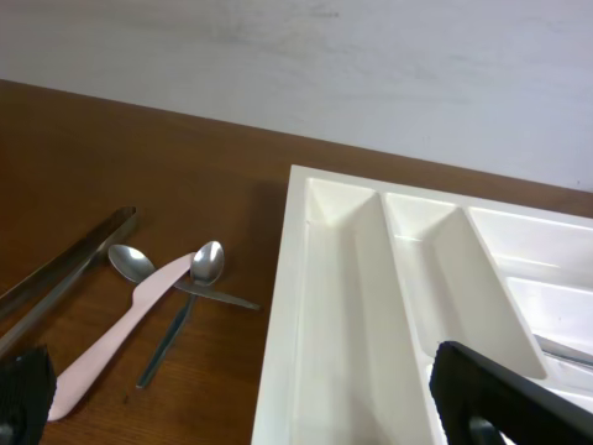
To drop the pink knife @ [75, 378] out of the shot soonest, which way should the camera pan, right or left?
Right.
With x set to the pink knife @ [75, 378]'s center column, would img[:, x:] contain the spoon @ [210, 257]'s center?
Yes.
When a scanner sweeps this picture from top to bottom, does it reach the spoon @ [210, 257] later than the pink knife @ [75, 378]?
No.
